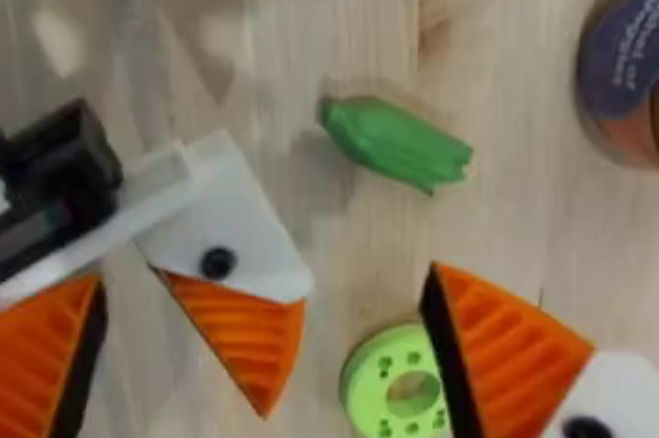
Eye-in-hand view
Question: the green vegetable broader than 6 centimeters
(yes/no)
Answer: no

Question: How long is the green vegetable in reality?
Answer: 9.0 centimeters

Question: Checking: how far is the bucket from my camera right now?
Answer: 34.2 centimeters

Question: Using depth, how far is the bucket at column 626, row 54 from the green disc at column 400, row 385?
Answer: 24.3 centimeters

